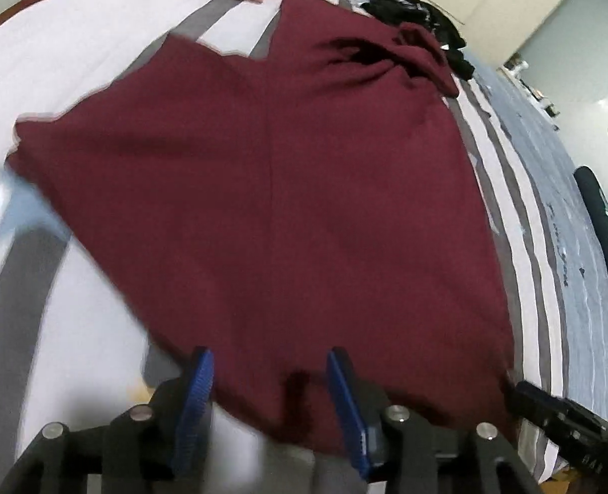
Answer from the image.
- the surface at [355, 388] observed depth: 3.4 inches
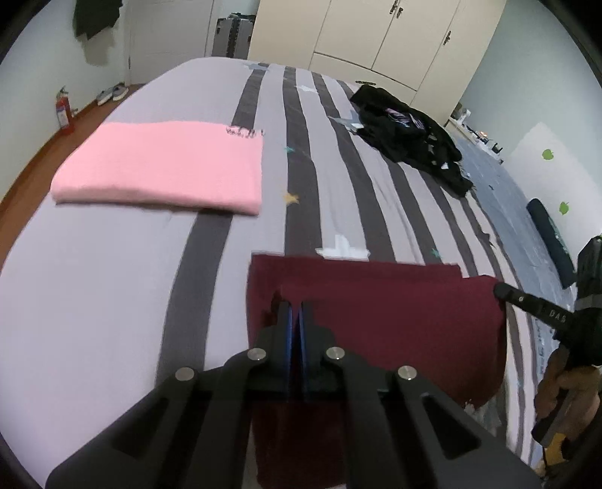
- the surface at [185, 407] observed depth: 1.9 inches
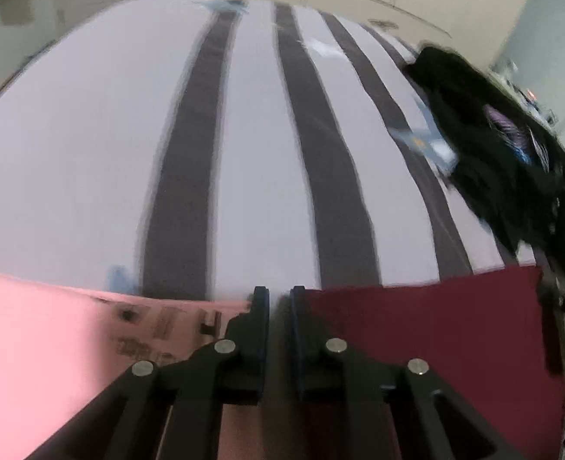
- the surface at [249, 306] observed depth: 4.8 inches
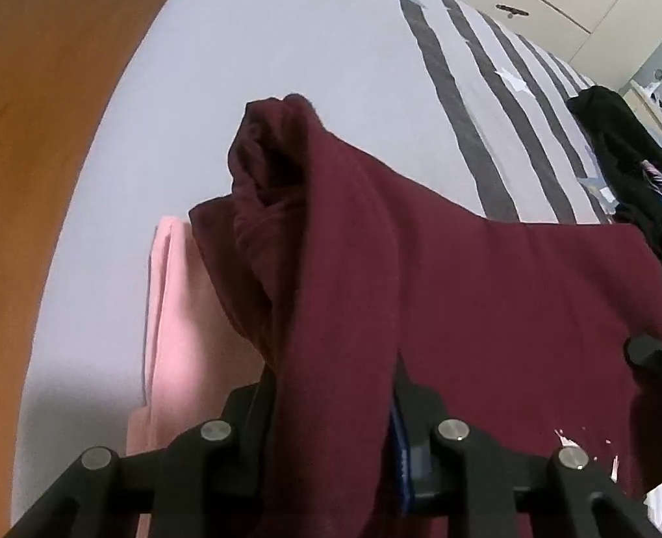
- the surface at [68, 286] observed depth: 7.4 inches
